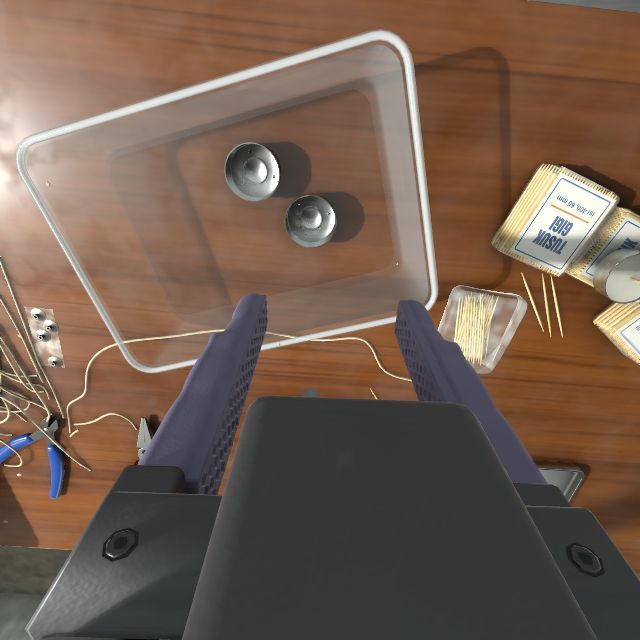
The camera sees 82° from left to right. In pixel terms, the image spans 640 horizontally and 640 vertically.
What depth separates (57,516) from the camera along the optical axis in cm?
45.0

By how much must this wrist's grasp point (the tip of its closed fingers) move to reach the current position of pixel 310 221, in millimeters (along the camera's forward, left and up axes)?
(114, 13, 73)

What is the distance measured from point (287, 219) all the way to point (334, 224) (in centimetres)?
3.6

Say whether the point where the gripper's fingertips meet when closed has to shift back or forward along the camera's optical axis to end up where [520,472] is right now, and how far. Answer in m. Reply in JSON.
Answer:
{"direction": "back", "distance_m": 0.089}

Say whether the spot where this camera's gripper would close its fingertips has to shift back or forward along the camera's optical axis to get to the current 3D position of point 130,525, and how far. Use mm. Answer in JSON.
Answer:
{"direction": "back", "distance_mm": 113}

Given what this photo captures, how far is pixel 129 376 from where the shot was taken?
35.5 centimetres

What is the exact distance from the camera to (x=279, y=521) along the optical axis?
3.4cm

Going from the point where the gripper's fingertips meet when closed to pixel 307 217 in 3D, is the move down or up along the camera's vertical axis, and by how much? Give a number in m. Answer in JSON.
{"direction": "up", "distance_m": 0.076}

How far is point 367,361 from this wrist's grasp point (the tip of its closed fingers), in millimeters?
186

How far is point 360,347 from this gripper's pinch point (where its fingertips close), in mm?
175

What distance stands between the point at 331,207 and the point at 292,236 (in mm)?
37

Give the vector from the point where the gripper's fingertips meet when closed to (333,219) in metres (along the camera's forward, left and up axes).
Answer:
(0.113, -0.005, 0.074)

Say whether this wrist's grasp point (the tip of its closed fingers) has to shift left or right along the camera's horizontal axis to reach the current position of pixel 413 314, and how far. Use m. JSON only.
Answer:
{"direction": "right", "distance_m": 0.033}

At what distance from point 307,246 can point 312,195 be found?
37 mm

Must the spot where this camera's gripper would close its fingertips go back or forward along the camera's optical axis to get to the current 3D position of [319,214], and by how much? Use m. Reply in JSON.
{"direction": "forward", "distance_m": 0.111}

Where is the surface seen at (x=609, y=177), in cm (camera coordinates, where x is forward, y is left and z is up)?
(27.1, -21.4, 10.5)

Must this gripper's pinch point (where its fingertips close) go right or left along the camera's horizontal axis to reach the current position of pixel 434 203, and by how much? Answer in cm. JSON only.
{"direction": "right", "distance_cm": 8.2}

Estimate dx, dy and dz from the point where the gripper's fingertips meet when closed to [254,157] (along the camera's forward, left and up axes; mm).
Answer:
(94, 52, 113)

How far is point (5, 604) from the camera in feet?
5.99

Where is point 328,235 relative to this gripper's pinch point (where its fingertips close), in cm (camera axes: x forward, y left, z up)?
(11.6, -0.1, 6.3)
